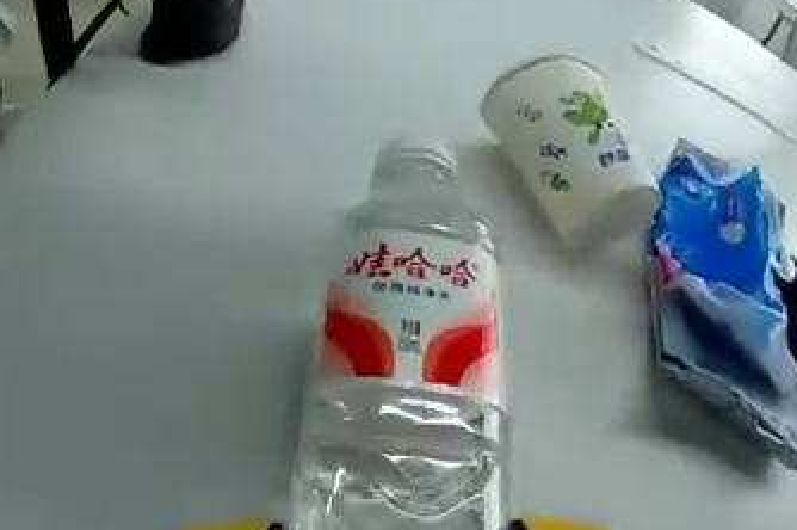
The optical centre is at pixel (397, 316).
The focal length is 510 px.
### Could you estimate the x, y, z coordinates of the red-and-white label relative to the camera? I'd like them in centimeters, and the axes are x forward, y left, z up.
(12.0, -0.3, -0.3)

### Where is the blue tissue pack located with respect to the camera? Answer as x, y, z in centimeters, with axes x forward, y left, z up.
(23.1, -17.4, 2.7)

### camera frame is x forward, y left, z up. where is the paper cup, in centimeters?
(20.9, -6.9, 8.5)

